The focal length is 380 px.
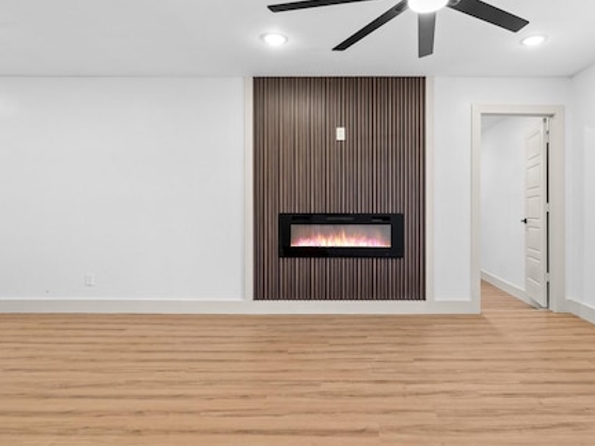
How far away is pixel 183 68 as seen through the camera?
388 centimetres

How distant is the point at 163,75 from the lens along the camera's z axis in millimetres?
4119

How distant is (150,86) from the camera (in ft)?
13.8

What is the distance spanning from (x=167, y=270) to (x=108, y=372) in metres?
1.56

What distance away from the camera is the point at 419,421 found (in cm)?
186

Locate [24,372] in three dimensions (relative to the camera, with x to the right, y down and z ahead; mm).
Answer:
(-1726, 957, 2819)

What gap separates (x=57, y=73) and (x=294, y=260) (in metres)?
3.04

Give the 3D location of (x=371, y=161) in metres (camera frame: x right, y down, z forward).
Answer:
(0.77, -0.63, 3.86)

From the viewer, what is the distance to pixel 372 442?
174 centimetres

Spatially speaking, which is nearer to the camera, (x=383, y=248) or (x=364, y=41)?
(x=364, y=41)

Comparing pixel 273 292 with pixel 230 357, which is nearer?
pixel 230 357

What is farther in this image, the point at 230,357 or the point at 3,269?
the point at 3,269

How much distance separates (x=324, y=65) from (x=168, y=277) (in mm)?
2646

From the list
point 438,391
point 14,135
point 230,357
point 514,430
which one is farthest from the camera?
point 14,135

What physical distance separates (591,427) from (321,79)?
3.51 m

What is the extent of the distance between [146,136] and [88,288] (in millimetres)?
1667

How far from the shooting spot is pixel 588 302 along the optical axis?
11.0 ft

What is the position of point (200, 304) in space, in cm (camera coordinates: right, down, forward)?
(-95, 83, 414)

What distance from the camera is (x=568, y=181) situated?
11.8 ft

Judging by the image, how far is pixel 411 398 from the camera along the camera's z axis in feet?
6.88

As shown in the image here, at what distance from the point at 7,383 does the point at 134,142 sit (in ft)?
7.91

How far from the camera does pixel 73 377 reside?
2.69 meters

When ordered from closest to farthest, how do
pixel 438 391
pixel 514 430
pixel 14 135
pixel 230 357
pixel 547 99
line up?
pixel 514 430
pixel 438 391
pixel 230 357
pixel 547 99
pixel 14 135
